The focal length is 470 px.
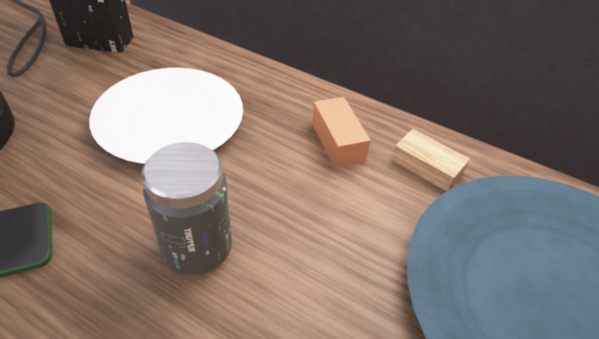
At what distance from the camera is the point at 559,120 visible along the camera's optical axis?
0.722m

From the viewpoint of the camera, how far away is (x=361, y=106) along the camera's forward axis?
1.859 feet

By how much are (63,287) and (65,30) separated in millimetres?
372

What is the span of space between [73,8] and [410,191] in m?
0.464

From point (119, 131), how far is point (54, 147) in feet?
0.223

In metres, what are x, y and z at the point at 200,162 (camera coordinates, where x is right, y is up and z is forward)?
(-0.073, 0.005, 0.344)

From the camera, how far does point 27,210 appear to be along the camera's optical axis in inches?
16.69

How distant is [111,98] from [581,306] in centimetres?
51.2

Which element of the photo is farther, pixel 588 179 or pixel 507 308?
pixel 588 179

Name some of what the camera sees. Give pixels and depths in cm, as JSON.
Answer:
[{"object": "plate", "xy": [164, 112], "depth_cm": 53.4}, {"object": "block", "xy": [340, 132], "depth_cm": 48.4}]

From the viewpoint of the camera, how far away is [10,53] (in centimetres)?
60.5

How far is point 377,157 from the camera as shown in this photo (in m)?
0.508

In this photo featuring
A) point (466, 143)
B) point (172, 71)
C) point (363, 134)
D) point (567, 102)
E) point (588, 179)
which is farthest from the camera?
point (588, 179)

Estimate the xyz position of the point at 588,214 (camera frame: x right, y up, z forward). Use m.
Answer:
(0.279, -0.043, 0.450)

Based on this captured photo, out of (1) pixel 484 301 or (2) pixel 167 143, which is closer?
(1) pixel 484 301

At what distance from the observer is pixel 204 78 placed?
0.565 metres

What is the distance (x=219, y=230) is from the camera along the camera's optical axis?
36.7 centimetres

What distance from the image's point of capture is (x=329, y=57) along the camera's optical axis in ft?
2.883
